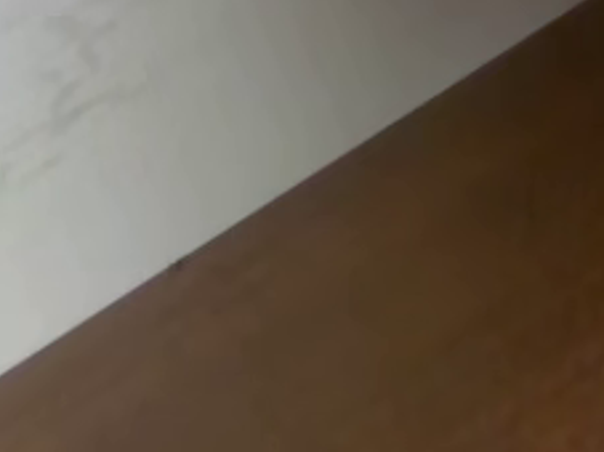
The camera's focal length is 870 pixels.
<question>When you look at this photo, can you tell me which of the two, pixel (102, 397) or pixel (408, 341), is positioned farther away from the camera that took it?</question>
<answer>pixel (102, 397)</answer>
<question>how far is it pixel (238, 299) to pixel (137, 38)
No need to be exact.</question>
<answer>196 mm</answer>
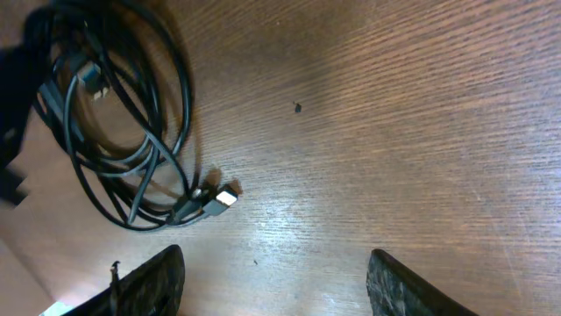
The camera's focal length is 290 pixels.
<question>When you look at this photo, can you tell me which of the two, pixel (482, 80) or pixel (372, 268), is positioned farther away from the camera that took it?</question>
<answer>pixel (482, 80)</answer>
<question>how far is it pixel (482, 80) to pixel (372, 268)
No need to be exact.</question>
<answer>85 mm</answer>
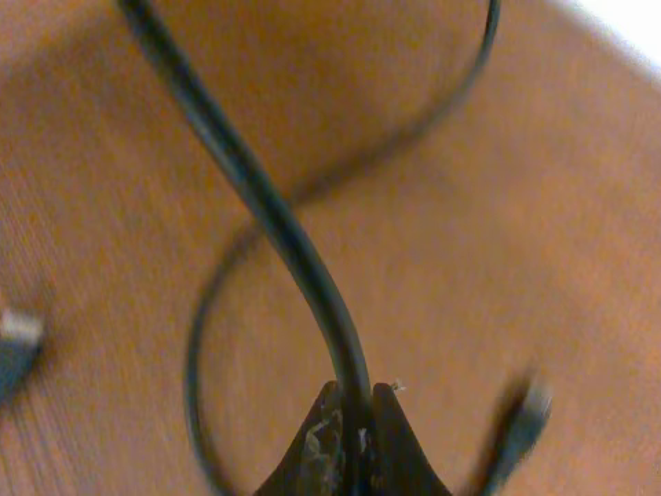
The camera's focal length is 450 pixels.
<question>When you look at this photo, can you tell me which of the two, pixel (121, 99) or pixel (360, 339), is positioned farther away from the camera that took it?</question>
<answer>pixel (121, 99)</answer>
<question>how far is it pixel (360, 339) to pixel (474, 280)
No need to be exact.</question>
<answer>68 mm</answer>
